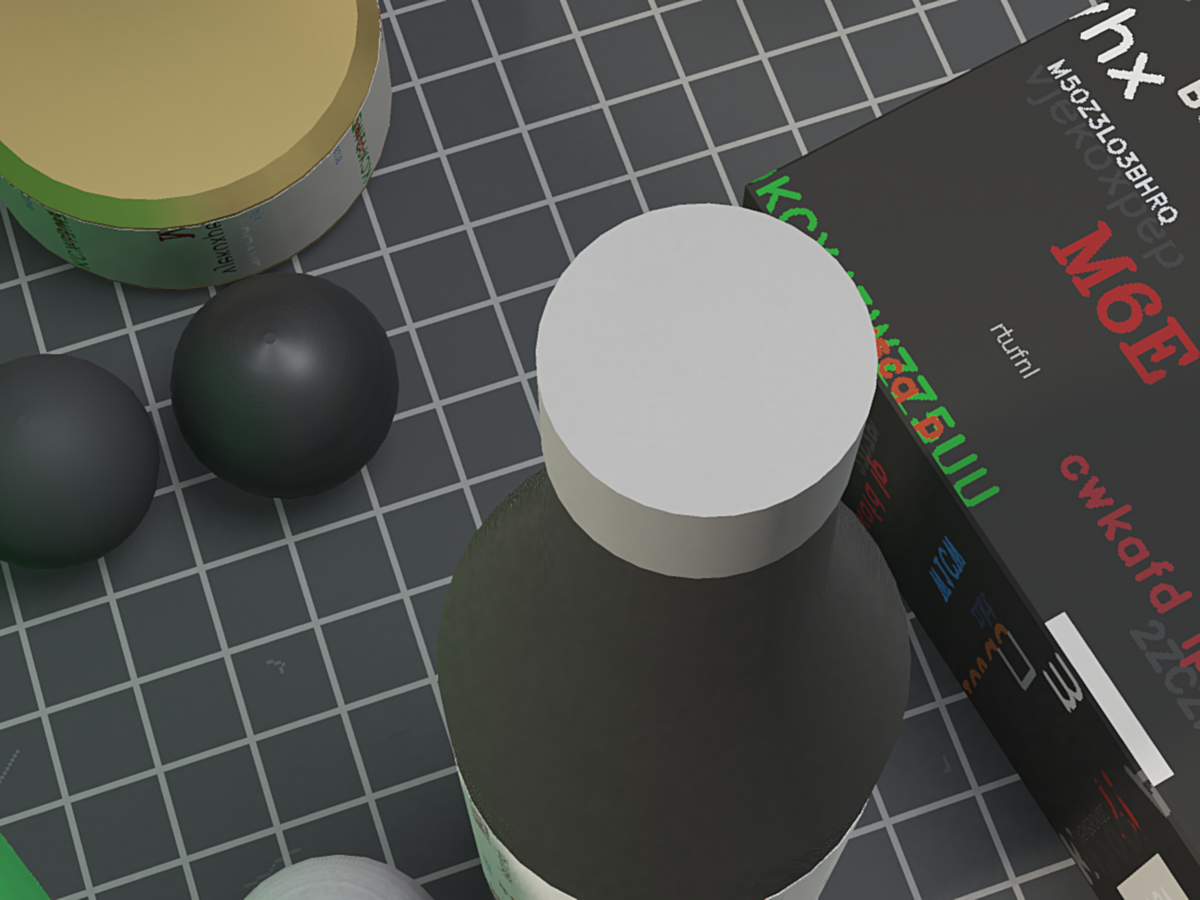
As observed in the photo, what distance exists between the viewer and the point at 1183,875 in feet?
1.181

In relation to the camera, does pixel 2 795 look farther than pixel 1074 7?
No

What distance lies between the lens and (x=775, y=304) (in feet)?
0.650

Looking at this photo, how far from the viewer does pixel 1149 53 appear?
1.323 feet

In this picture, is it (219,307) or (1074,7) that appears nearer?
(219,307)

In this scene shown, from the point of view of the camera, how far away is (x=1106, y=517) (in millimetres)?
371

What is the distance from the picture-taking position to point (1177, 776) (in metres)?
0.355

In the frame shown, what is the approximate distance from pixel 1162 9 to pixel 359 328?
6.20 inches

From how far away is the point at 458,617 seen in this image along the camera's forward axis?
0.276 meters

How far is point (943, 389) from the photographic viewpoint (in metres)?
0.380

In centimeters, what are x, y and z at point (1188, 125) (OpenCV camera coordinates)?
(10.5, -5.8, 39.8)

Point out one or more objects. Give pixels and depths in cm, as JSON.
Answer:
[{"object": "ball", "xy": [70, 462], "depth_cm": 40.0}]

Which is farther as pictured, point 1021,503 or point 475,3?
point 475,3

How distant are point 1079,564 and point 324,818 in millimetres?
147

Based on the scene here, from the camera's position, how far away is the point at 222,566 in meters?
0.432

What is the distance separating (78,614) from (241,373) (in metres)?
0.063

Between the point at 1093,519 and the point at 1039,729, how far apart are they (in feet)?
0.141

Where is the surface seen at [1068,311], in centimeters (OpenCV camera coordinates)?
(8.1, -2.4, 38.5)
